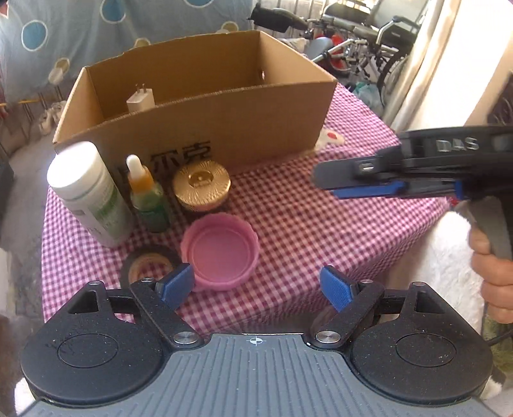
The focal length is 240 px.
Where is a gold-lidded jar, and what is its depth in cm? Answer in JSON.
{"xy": [201, 186], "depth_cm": 21.4}
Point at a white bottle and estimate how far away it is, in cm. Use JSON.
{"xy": [88, 192], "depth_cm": 14.7}
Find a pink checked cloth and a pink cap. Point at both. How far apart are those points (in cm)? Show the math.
Pink checked cloth: at (305, 231), depth ≈ 24.5 cm
Pink cap: at (220, 253), depth ≈ 21.8 cm
Offset in the image plane ≈ 8.5 cm
Depth offset = 24.5 − 21.8 = 2.7 cm
Distance = √(offset in the image plane² + depth offset²) = √(8.5² + 2.7²) = 8.9 cm
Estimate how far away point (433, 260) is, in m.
0.262
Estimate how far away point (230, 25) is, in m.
1.201
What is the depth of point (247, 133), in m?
0.245
